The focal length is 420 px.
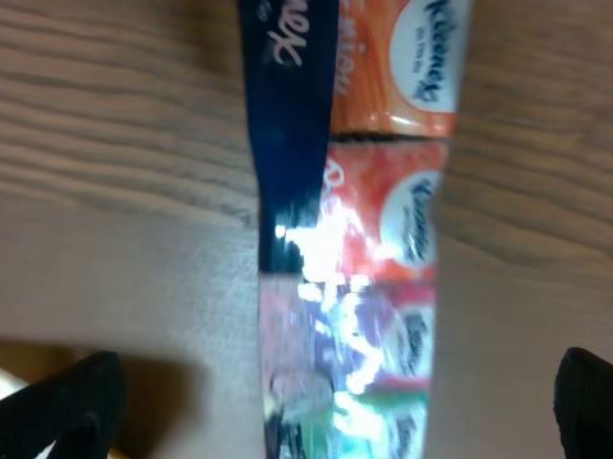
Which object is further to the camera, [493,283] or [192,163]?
[493,283]

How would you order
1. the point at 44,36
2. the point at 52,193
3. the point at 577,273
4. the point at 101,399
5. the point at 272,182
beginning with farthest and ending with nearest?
the point at 577,273 → the point at 52,193 → the point at 44,36 → the point at 272,182 → the point at 101,399

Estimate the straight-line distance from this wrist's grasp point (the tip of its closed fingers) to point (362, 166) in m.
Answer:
0.070

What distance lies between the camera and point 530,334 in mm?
234

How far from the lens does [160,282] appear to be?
0.713 ft

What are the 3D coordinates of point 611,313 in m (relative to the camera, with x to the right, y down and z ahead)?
(0.175, 0.048, 0.230)

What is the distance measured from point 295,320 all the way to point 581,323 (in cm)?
17.9

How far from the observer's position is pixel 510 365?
0.791 feet

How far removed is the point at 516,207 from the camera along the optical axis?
207 millimetres

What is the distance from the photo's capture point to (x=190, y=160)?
7.70 inches

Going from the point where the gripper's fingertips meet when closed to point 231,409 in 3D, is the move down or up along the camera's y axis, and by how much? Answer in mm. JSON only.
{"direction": "down", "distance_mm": 74}

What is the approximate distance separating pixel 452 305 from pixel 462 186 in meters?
0.067

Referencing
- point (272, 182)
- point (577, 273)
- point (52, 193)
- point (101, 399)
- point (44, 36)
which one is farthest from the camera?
point (577, 273)

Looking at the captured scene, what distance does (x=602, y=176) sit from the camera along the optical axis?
202mm

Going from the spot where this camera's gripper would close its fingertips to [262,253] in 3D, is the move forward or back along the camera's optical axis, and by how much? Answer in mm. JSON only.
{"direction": "forward", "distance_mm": 60}

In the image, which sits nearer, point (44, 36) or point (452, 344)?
point (44, 36)

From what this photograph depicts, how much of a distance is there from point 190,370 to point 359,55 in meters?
0.192

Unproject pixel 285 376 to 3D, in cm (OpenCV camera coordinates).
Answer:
(-0.9, 6.1, 17.3)

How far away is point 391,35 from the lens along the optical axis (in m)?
0.126

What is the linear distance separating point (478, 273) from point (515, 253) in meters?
0.022

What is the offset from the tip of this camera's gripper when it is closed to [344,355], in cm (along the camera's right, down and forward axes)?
(1.3, 1.7, 7.2)

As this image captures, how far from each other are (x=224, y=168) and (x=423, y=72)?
0.341 feet

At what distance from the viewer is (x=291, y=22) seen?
12.5 centimetres

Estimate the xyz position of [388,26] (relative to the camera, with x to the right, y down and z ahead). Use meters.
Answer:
(0.025, -0.062, 0.125)

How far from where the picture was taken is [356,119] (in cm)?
13.3

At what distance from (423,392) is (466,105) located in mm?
131

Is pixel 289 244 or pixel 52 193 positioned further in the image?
pixel 52 193
